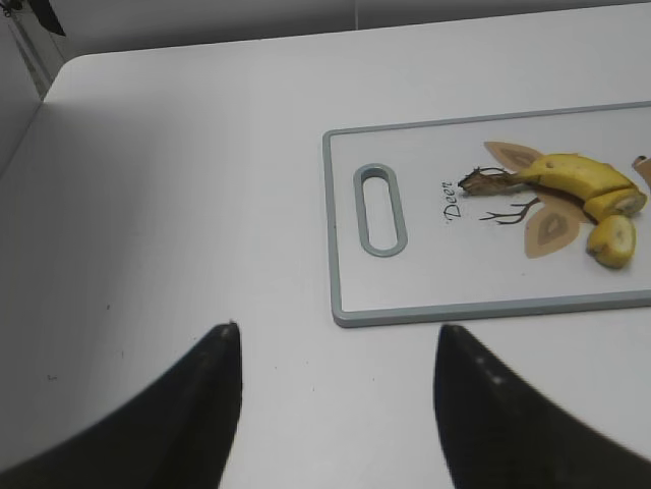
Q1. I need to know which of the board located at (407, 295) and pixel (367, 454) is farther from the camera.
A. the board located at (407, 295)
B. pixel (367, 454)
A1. A. the board located at (407, 295)

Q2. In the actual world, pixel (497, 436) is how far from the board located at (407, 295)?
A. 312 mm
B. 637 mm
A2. A. 312 mm

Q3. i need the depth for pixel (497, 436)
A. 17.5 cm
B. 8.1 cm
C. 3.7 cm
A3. B. 8.1 cm

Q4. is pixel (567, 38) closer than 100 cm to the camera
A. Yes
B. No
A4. A. Yes

